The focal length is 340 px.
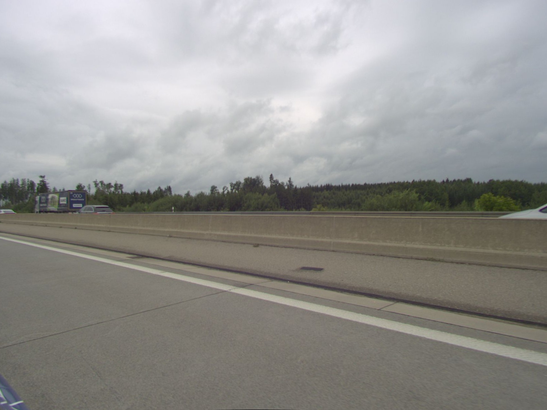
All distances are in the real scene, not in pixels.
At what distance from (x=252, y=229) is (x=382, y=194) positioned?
147 feet

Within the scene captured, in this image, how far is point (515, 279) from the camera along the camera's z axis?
19.0 feet

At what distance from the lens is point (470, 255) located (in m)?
6.84

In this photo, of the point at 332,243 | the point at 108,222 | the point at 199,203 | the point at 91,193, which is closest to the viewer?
the point at 332,243

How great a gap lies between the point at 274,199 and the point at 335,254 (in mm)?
57350

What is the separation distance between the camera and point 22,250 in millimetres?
12542

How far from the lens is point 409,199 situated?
4836 cm

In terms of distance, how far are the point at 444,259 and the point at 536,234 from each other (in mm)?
1546

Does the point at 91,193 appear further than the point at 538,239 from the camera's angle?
Yes

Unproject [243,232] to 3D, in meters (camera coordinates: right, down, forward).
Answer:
(-0.95, 0.87, 10.91)

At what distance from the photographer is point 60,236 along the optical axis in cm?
1781

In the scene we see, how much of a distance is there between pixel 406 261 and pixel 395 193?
47.3 meters

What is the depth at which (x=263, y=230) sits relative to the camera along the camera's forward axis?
10377mm

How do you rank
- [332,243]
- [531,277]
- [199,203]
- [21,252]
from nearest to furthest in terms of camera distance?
1. [531,277]
2. [332,243]
3. [21,252]
4. [199,203]

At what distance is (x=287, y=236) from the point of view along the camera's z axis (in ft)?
31.9

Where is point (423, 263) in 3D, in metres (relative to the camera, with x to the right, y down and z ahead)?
(3.08, 1.17, 7.16)

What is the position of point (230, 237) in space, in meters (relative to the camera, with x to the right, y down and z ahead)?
(-1.43, 1.03, 11.19)

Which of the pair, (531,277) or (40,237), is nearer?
(531,277)

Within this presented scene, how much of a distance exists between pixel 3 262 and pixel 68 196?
145ft

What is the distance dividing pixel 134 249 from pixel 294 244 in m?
6.08

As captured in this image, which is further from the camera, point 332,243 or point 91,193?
point 91,193

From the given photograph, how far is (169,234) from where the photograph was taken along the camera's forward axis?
44.2 ft

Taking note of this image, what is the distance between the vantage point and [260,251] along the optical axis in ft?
31.4
